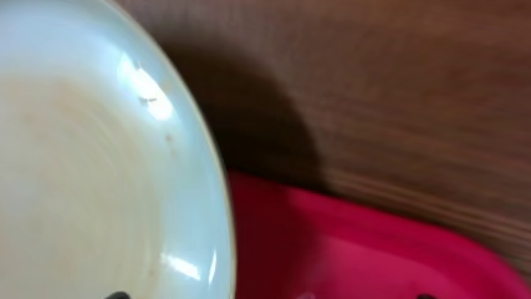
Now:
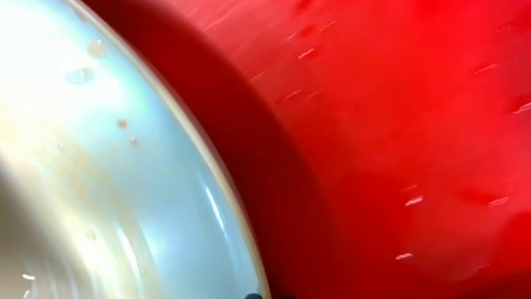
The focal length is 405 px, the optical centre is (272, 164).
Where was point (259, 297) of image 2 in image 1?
on the gripper
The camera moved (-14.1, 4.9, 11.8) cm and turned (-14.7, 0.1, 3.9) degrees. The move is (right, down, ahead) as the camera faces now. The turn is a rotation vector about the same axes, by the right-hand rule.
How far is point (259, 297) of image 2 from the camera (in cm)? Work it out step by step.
Match in image 1: it moves with the camera, so can't triangulate
Estimated depth ~ 8.9 cm
